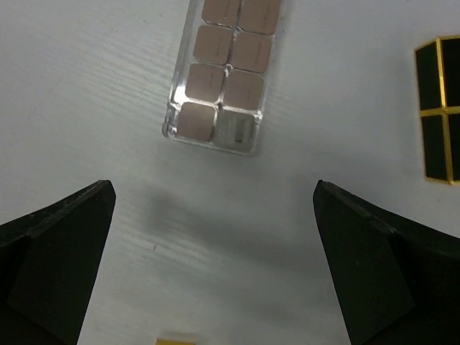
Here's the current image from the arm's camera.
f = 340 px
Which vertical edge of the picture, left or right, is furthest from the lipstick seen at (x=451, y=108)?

left

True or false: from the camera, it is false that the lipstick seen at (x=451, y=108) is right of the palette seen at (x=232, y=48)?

false

